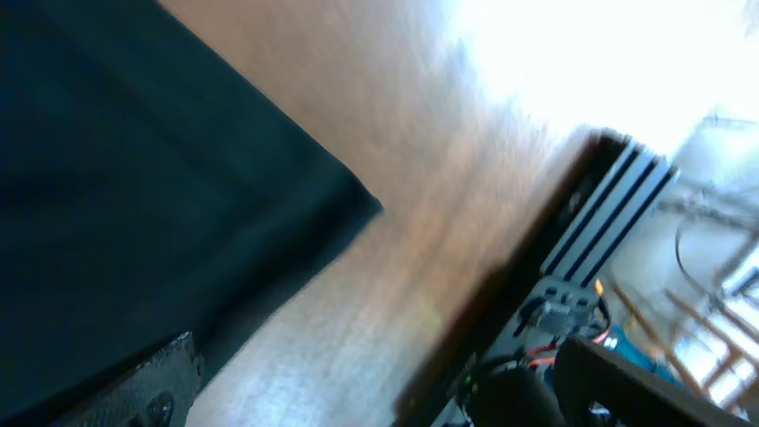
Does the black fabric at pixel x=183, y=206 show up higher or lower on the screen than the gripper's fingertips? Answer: Higher.
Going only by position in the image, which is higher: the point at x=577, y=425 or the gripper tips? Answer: The gripper tips.
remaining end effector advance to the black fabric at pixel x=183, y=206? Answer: ~11.5 centimetres.
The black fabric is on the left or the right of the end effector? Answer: Left.
